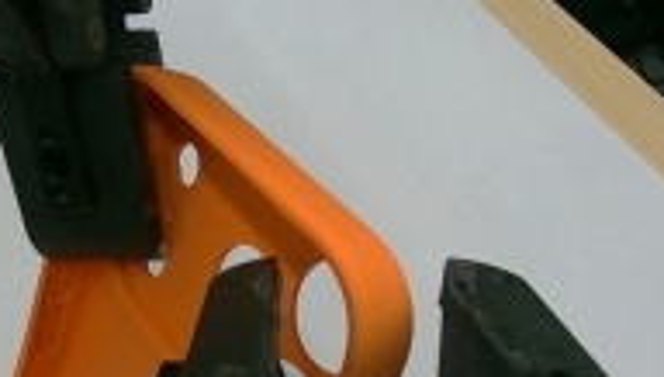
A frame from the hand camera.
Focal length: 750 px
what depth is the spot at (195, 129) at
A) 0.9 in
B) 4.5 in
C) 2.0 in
B) 4.5 in
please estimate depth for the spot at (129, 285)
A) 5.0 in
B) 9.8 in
A) 5.0 in
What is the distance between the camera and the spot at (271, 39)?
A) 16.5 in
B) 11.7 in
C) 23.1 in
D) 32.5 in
A) 16.5 in
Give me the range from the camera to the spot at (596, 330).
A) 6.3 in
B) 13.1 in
B) 13.1 in
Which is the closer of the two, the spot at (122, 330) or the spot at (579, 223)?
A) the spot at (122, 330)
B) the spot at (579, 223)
A) the spot at (122, 330)
